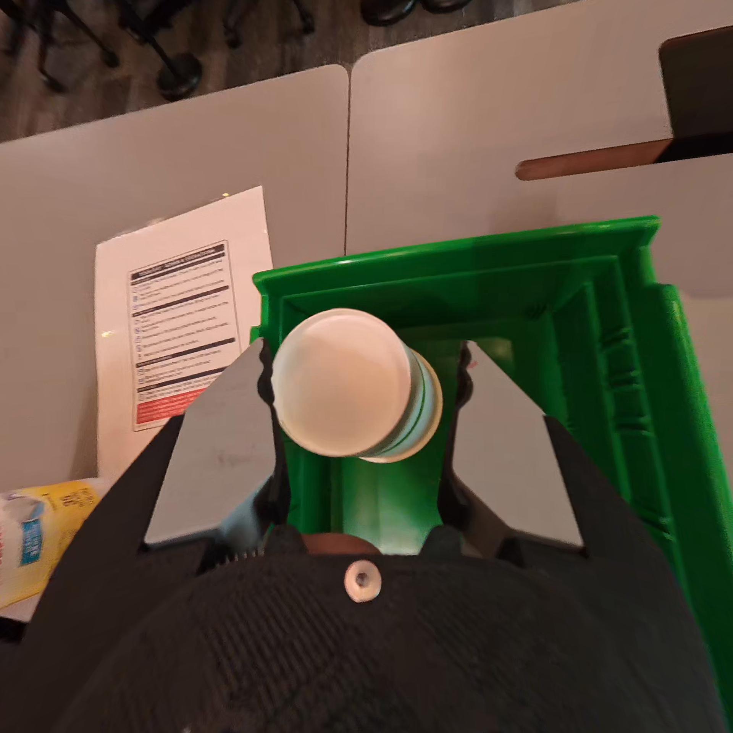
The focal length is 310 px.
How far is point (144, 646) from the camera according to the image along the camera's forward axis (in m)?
0.043

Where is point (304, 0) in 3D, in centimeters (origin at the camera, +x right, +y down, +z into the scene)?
(-28.5, -167.9, 141.1)

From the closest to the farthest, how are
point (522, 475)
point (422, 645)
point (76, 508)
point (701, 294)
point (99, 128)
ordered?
1. point (422, 645)
2. point (522, 475)
3. point (701, 294)
4. point (76, 508)
5. point (99, 128)

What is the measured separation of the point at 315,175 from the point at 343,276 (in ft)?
0.636

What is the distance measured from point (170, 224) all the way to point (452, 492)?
0.410 meters

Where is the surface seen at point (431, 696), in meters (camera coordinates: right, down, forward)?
(0.008, 0.042, 0.039)

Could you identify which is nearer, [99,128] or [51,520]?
[51,520]

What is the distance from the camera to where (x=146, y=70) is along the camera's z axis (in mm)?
1568

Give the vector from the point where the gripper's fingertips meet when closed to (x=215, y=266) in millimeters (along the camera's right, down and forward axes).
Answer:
(-158, -90, 169)

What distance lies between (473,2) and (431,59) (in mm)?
1498

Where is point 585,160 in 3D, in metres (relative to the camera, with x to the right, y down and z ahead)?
(0.184, -0.173, 0.258)

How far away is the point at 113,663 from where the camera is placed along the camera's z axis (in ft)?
0.137

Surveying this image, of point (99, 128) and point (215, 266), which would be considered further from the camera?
point (99, 128)

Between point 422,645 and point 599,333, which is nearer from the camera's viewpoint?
point 422,645

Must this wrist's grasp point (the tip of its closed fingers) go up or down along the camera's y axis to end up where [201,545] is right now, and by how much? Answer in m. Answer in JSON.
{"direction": "down", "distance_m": 0.048}

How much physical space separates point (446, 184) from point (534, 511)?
296mm

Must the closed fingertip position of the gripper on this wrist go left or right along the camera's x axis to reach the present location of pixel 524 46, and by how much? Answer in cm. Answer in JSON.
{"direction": "right", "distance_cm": 14.8}

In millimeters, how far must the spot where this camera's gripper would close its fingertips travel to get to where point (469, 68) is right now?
325

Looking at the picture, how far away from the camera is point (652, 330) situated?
0.147m

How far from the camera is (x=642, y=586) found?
0.053 m

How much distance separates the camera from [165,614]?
4.6 centimetres

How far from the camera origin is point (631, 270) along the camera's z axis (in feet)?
0.518

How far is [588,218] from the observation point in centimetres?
25.0

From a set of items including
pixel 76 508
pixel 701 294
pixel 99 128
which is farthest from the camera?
pixel 99 128

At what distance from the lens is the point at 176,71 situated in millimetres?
1427

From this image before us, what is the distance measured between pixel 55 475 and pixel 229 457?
0.392 m

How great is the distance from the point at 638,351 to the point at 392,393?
0.133 m
